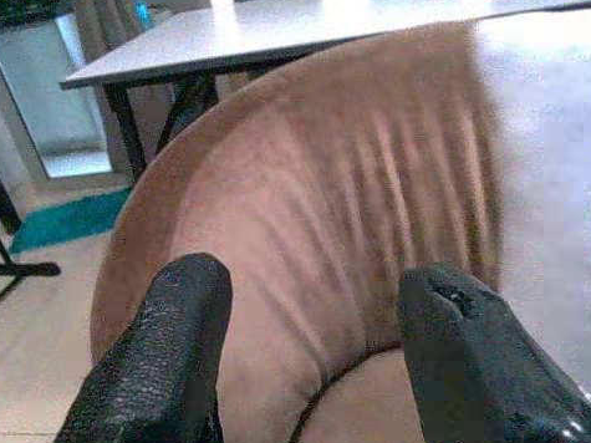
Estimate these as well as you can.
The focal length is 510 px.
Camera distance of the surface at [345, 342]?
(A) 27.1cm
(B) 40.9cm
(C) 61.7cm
(C)
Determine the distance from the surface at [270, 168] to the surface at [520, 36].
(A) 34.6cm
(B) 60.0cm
(A)
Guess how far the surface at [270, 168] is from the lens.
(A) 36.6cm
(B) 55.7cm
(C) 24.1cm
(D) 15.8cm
(B)
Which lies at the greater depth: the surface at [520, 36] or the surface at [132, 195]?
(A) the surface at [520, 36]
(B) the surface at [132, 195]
(A)
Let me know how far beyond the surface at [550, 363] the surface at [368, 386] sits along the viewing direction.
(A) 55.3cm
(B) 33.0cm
(A)
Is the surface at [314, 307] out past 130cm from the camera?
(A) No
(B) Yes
(A)
